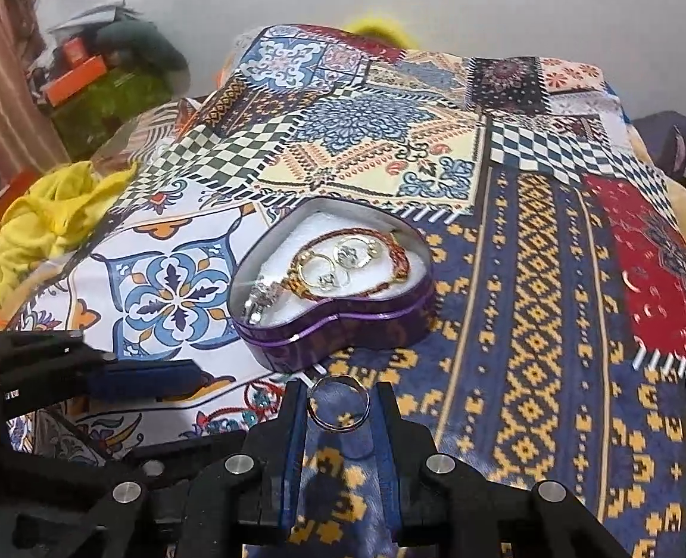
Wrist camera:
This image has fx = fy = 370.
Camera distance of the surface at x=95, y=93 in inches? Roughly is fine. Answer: 45 inches
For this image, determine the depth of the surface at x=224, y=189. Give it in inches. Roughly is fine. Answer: 11 inches
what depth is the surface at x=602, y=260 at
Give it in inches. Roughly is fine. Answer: 7 inches
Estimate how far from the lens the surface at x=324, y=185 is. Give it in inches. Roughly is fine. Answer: 11 inches
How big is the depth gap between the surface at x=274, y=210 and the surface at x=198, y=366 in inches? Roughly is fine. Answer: 4 inches
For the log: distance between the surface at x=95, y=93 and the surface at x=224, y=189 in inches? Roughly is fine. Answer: 57 inches
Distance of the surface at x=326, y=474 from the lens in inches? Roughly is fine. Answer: 5 inches
